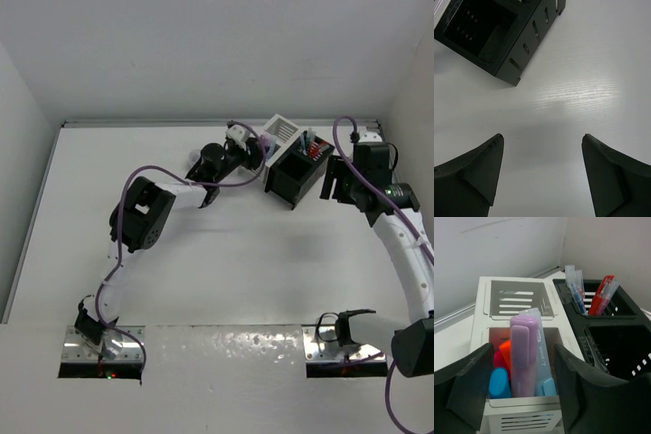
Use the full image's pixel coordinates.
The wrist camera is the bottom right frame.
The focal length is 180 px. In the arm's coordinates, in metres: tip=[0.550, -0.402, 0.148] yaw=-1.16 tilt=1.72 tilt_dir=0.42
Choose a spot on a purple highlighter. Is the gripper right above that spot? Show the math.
Purple highlighter: pixel (521, 361)
Going straight down, the gripper lands at: (522, 347)
Offset right in the image: about 0.000 m
Offset up in the image: about -0.012 m
Image right, in the arm's axes = (cos(yaw), sin(yaw)) = (cos(-1.16), sin(-1.16)) = (0.399, -0.917)
Image up, in the arm's axes = (-sin(yaw), cos(yaw)) = (0.917, 0.399)
Move = offset right * image right + offset up * image up = 0.000 * (0.399, -0.917) + (-0.012) * (0.917, 0.399) = (-0.011, -0.005) m
Target = tip + move = (0.550, -0.402) + (-0.011, -0.005) = (0.539, -0.407) m
Length of the move = sqrt((-0.011)^2 + (-0.005)^2) = 0.012 m
Lined up (within 0.02 m)? 0.012 < 0.02, so yes
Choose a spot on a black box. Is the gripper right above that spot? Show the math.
Black box: pixel (619, 348)
Going straight down, the gripper lands at: (522, 347)
Offset right in the image: about 0.132 m
Offset up in the image: about 0.057 m
Image right, in the arm's axes = (cos(yaw), sin(yaw)) = (cos(-1.16), sin(-1.16)) = (0.399, -0.917)
Image up, in the arm's axes = (-sin(yaw), cos(yaw)) = (0.917, 0.399)
Move = offset right * image right + offset up * image up = 0.132 * (0.399, -0.917) + 0.057 * (0.917, 0.399) = (0.105, -0.098) m
Target = tip + move = (0.550, -0.402) + (0.105, -0.098) = (0.655, -0.500) m
Length of the move = sqrt(0.105^2 + (-0.098)^2) = 0.144 m
Lined up (within 0.02 m)? 0.144 >= 0.02, so no
